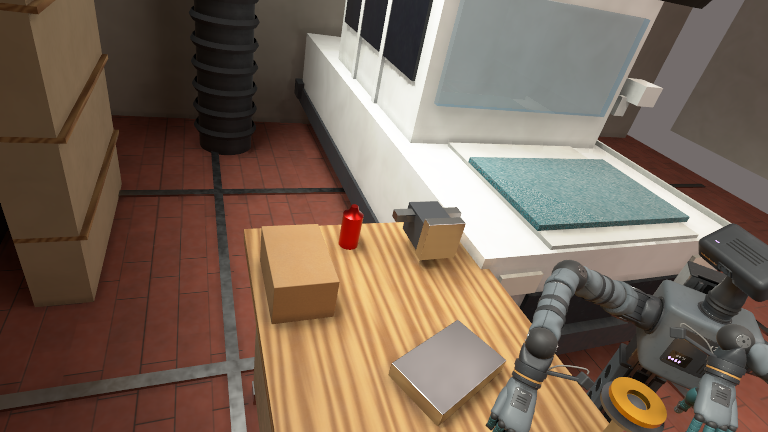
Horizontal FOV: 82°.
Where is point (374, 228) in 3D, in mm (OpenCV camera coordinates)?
(-37, 49, 1729)

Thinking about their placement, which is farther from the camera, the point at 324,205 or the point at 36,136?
the point at 324,205

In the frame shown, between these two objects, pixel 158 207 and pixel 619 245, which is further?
pixel 158 207

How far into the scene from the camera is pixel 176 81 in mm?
4084

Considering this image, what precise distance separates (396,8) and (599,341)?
2.048 meters

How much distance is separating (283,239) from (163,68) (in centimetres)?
344.1

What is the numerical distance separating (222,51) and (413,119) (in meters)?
1.854

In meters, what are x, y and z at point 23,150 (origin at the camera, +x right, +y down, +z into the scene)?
(-1.457, -0.265, 1.781)

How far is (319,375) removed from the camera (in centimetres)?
112.9

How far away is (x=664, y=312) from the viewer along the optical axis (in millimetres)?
1149

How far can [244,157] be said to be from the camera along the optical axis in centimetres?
386.9

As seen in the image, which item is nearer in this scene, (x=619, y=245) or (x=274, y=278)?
(x=274, y=278)

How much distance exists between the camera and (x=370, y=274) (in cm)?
149.5

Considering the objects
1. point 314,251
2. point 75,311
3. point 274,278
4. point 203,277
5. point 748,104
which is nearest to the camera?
point 274,278

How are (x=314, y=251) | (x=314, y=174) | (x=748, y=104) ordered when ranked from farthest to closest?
(x=748, y=104), (x=314, y=174), (x=314, y=251)

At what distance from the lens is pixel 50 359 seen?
1.983m

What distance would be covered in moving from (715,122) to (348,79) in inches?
253.74

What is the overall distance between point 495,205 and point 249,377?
1404 mm

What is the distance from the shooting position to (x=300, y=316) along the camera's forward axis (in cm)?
125.7

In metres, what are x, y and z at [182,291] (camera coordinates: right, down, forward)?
(-1.124, 0.421, 2.460)

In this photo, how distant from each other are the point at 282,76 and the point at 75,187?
2689mm

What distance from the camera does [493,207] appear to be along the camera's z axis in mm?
1951

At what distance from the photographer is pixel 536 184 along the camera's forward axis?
83.47 inches
